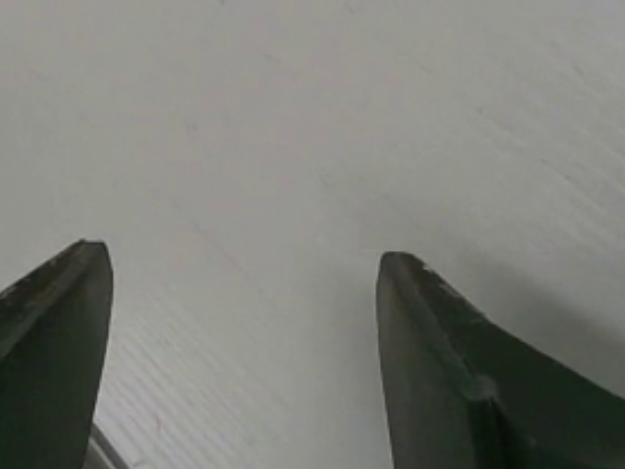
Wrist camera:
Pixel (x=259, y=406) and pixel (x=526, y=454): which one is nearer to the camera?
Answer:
pixel (x=526, y=454)
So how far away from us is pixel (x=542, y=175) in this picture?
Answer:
178 millimeters
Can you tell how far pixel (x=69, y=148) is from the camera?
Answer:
294 millimeters
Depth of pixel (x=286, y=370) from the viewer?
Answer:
238 millimeters
